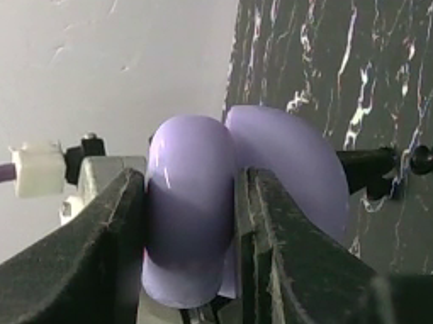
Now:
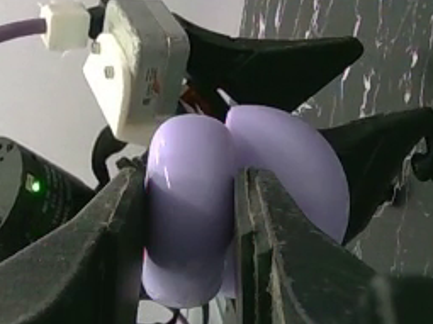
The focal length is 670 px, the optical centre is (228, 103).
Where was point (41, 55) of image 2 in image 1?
[36, 52]
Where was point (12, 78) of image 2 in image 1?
[7, 76]
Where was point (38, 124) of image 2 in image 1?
[33, 122]
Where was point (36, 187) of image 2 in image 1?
moved
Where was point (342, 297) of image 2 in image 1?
on the gripper
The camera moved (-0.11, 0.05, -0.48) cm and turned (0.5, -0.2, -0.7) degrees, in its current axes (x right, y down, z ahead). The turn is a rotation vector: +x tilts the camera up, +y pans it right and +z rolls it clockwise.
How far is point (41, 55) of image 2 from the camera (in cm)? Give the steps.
Same point in image 1: (36, 52)
Lens distortion: small
With the camera's turn undone = (36, 52) rotated by (-0.5, 0.2, 0.7) degrees = (39, 56)
Shift in x = 39 − 41 = -2 px, too small to triangulate
Estimated depth ≈ 80.2 cm
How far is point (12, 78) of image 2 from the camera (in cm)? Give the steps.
Same point in image 1: (7, 76)
Lens distortion: small
With the camera's turn undone = (7, 76) rotated by (-0.5, 0.2, 0.7) degrees = (10, 79)
Shift in x = 10 − 12 = -2 px, too small to triangulate
Estimated depth ≈ 80.4 cm
